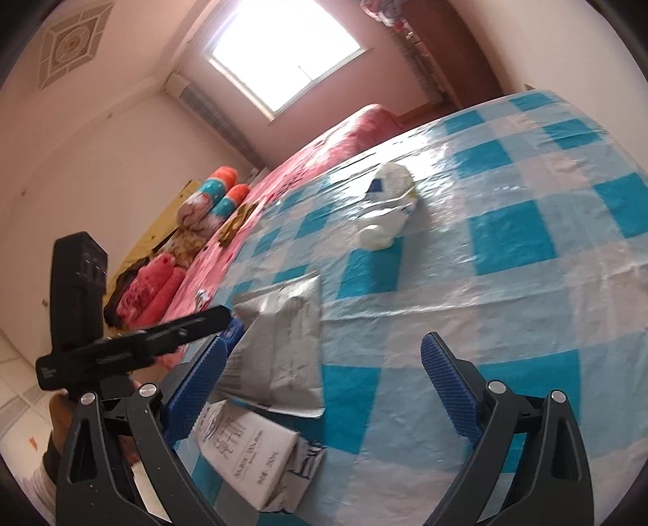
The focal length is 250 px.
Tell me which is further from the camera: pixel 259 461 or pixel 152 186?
pixel 152 186

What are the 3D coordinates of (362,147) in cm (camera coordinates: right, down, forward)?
(16.0, -53.4, 100.7)

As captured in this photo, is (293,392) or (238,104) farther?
(238,104)

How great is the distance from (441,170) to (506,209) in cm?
9.8

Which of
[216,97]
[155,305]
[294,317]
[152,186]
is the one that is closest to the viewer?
[294,317]

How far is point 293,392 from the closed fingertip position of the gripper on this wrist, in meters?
0.054

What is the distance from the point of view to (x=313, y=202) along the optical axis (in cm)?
38.8

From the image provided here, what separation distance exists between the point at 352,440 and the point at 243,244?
44.0 centimetres

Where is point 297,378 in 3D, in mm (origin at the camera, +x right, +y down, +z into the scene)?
(-19, 73, 154)

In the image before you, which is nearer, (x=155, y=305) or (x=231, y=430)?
(x=231, y=430)

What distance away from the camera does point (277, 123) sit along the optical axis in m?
2.601

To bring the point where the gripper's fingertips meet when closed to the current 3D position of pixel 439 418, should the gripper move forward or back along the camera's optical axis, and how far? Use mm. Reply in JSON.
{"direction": "back", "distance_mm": 32}

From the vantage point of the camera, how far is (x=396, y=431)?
10.7 cm

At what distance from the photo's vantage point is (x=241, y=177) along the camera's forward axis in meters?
2.975

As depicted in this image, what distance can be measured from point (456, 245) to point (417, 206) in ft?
0.225

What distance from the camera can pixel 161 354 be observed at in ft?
0.382

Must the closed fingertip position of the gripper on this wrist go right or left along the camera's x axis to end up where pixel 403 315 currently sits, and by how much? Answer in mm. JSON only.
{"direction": "right", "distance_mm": 49}

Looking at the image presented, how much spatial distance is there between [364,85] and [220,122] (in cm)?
183.5

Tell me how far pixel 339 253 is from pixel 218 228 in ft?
6.719

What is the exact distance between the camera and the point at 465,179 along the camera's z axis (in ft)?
0.627

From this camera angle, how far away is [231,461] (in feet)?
0.369

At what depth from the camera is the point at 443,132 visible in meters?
0.272

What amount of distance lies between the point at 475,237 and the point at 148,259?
7.564 ft

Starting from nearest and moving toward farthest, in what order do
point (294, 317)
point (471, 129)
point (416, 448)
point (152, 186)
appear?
point (416, 448)
point (294, 317)
point (471, 129)
point (152, 186)

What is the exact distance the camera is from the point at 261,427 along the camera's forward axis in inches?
4.92

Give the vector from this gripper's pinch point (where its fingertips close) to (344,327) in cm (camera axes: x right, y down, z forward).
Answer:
(1.2, 0.7, 5.2)

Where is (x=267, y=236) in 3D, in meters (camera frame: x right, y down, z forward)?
(-0.102, -0.055, 0.423)
